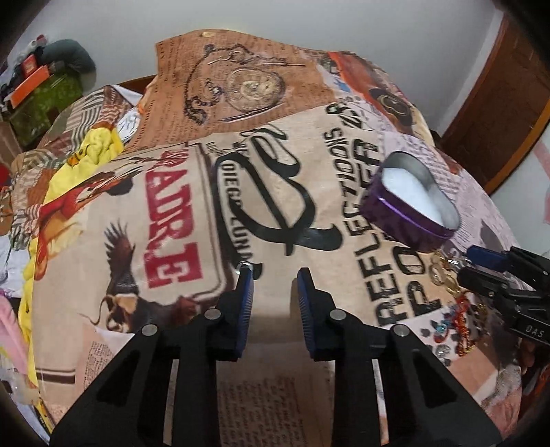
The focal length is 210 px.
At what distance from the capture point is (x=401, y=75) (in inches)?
43.74

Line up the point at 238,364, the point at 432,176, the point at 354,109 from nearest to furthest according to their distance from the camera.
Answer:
1. the point at 238,364
2. the point at 432,176
3. the point at 354,109

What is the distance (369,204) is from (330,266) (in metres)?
0.06

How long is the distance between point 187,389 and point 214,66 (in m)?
0.49

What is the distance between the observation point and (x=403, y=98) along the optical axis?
0.50 meters

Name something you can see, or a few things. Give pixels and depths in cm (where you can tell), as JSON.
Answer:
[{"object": "yellow cloth", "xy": [96, 148]}, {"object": "tin", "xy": [409, 210], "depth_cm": 13.4}]

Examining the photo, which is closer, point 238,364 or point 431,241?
point 238,364

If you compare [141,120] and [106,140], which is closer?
[106,140]

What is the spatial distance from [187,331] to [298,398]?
70 mm

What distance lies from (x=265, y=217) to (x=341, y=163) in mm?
89

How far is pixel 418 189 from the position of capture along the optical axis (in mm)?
174

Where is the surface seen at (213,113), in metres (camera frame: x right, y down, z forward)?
(-0.117, -0.202, 0.348)

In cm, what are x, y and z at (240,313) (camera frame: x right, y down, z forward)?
(-1.5, 3.8, 8.1)

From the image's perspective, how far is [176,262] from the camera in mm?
127

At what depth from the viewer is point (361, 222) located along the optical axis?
0.16m

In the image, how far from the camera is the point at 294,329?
11.3cm

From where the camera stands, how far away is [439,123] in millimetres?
1517

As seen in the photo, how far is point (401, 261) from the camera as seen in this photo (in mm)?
139
